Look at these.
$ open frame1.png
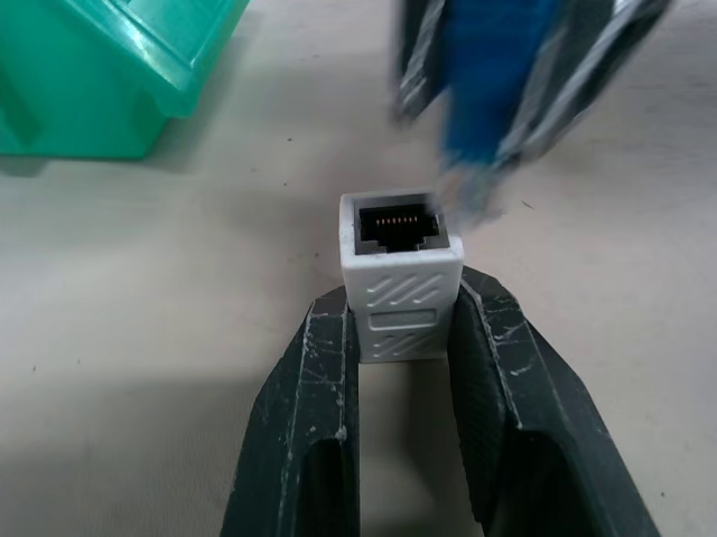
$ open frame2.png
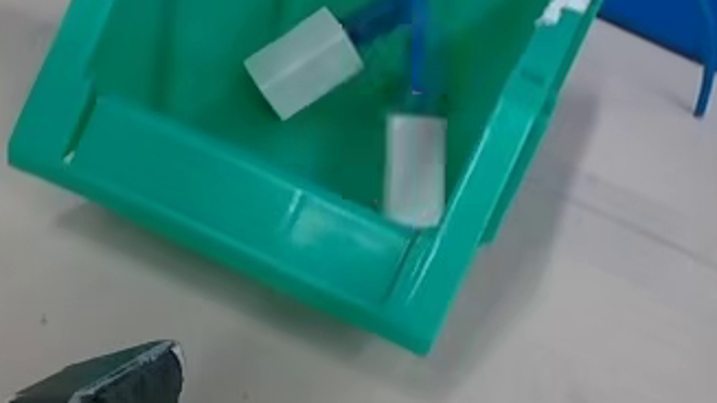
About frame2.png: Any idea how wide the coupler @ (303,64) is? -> Something like 2.1 centimetres.
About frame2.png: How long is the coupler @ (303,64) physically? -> That's around 3.1 centimetres.
